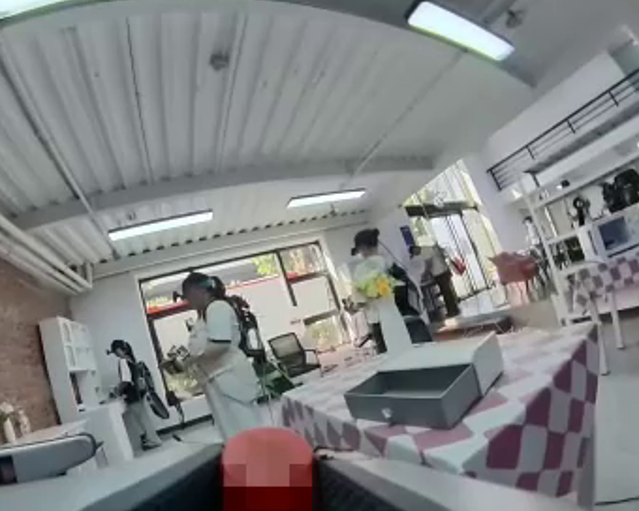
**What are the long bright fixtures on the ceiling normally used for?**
Lighting the room

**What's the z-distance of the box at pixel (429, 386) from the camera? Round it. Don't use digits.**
fifty-six centimetres

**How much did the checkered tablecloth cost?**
Can't tell from the photo

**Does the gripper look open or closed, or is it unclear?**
It's unclear from this view

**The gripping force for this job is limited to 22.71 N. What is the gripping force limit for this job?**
The gripping force limit is 22.71 N.

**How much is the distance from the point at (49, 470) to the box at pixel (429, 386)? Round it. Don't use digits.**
sixty-four centimetres

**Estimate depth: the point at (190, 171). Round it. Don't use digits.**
two hundred eighty-eight centimetres

